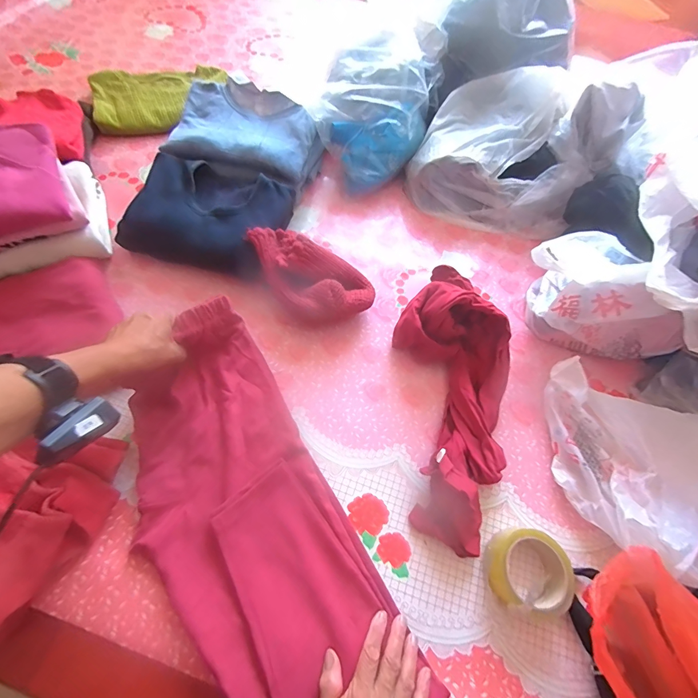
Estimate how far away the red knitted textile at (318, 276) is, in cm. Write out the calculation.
Edge pixels: (247, 232), (356, 314)
Real size ~ 24.4 cm
Apparent size = sqrt((356 - 247)**2 + (314 - 232)**2) = 136 px
Focal length ~ 360 px
Distance from the camera = focal length * real size / apparent size = 360 * 24.4 / 136 = 64.6 cm
